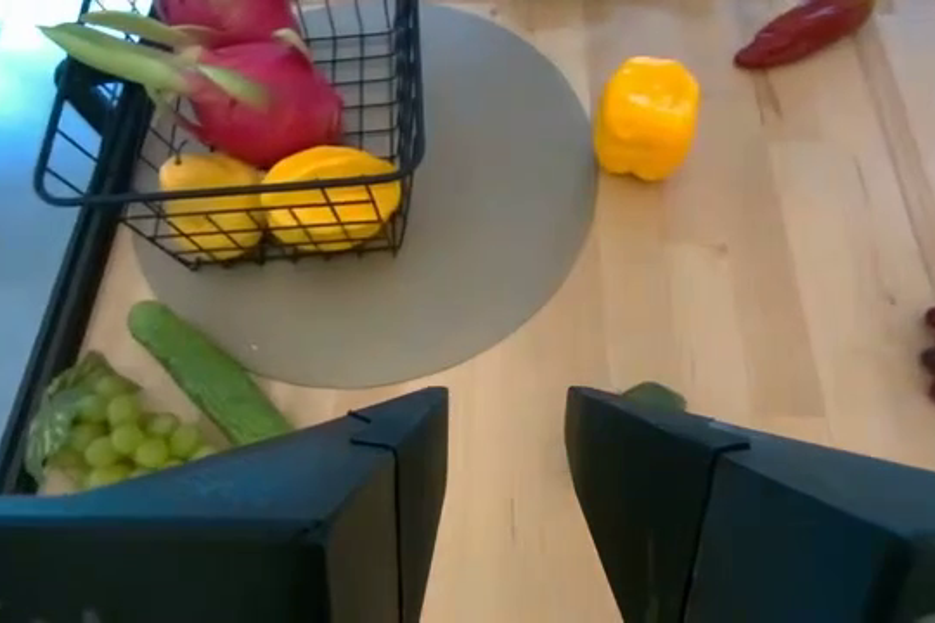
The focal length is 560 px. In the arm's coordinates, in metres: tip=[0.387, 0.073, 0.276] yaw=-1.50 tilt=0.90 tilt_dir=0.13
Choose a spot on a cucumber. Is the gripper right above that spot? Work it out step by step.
Cucumber: pixel (206, 372)
Where the gripper would land: (509, 582)
Offset right in the picture ≈ -0.194 m
Offset up in the picture ≈ 0.119 m
Picture right, in the arm's axes = (cos(yaw), sin(yaw)) = (cos(-1.50), sin(-1.50)) = (0.071, -0.997)
Picture up, in the arm's axes = (-sin(yaw), cos(yaw)) = (0.997, 0.071)
Move = offset right · picture right + offset up · picture up = -0.194 · (0.071, -0.997) + 0.119 · (0.997, 0.071) = (0.105, 0.202) m
New position = tip + move = (0.387, 0.073) + (0.105, 0.202) = (0.492, 0.275) m
Length of the move = √(0.105² + 0.202²) = 0.228 m
Lined up (within 0.02 m)? 0.228 ≥ 0.02, so no
